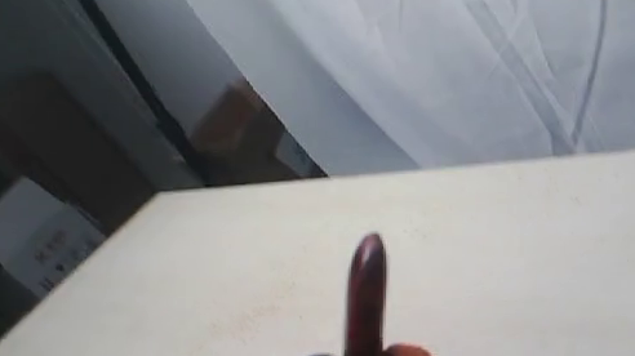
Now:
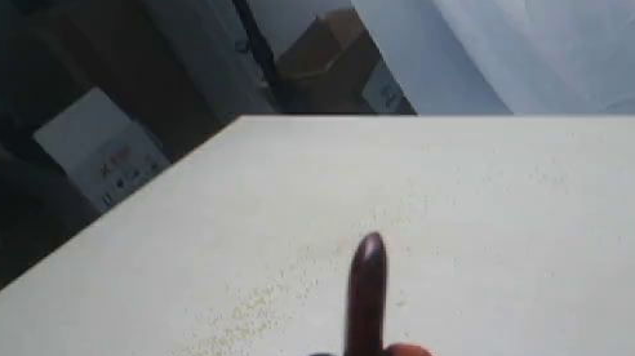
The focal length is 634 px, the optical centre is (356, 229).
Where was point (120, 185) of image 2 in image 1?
[59, 268]
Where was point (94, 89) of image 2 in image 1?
[23, 179]
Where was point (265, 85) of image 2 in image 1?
[181, 160]
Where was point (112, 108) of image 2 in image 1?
[43, 195]
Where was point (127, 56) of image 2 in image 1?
[53, 140]
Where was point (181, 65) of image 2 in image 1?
[109, 141]
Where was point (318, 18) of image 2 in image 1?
[227, 88]
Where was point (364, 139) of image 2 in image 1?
[269, 208]
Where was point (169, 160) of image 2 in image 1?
[108, 237]
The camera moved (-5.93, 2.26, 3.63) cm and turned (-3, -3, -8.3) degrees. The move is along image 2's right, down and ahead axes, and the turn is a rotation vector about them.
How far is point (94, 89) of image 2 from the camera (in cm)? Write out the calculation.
Match in image 1: (23, 179)
Lens distortion: small
With the camera's turn undone = (23, 179) rotated by (3, 3, 8.3) degrees = (75, 103)
Shift in x = 75 − 94 = -19 px
Pixels from centre = 75 − 356 = -281 px
Depth = (focal length × move right − pixels from centre × move ahead) / shift = (634 × (-5.93) − (-281) × 3.63) / (-19) = (-3759.62 − (-1020.03)) / (-19) = -2739.59 / (-19) = 144.2 cm
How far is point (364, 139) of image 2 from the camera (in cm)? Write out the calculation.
Match in image 1: (269, 208)
Lens distortion: small
With the camera's turn undone = (269, 208) rotated by (3, 3, 8.3) degrees = (309, 165)
Shift in x = 309 − 364 = -55 px
Pixels from centre = 309 − 356 = -47 px
Depth = (focal length × move right − pixels from centre × move ahead) / shift = (634 × (-5.93) − (-47) × 3.63) / (-55) = (-3759.62 − (-170.61)) / (-55) = -3589.01 / (-55) = 65.3 cm
